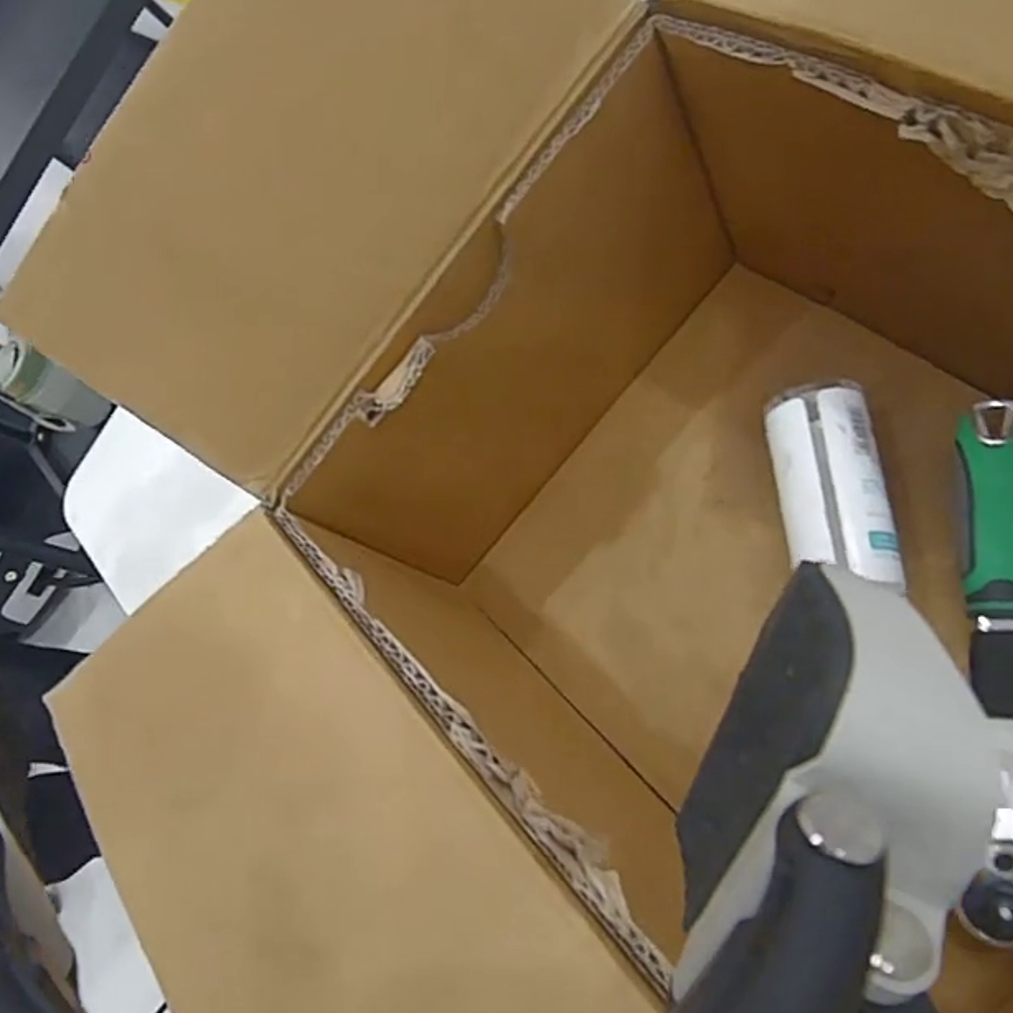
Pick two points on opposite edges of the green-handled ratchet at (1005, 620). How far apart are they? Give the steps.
Physical span ≈ 20.0 cm
Edges: (1003, 399), (1008, 947)
Span in the image = √((1008 − 1003)² + (947 − 399)²) = 548 px
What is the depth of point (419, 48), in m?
0.28
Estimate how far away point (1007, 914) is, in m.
0.26
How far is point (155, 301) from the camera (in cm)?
29.1
